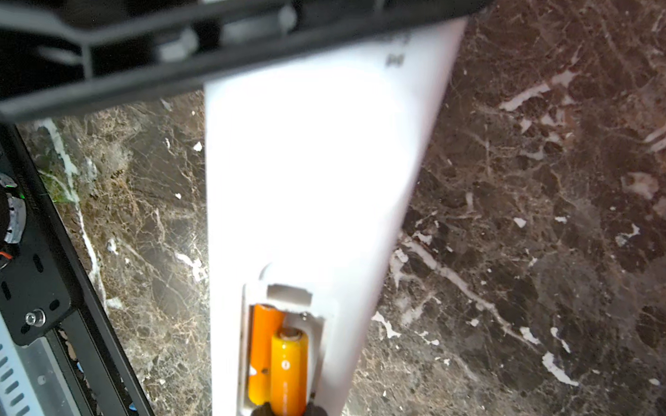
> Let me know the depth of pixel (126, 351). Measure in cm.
Roughly 21.7 cm.
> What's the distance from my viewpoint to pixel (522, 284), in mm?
Roughly 199 mm.
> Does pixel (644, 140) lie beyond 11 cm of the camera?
Yes.
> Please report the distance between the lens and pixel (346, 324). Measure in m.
Close to 0.086 m.
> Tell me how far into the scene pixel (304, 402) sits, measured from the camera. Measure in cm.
It's about 8.5 cm away.
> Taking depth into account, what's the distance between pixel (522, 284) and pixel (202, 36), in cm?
roughly 20.7 cm
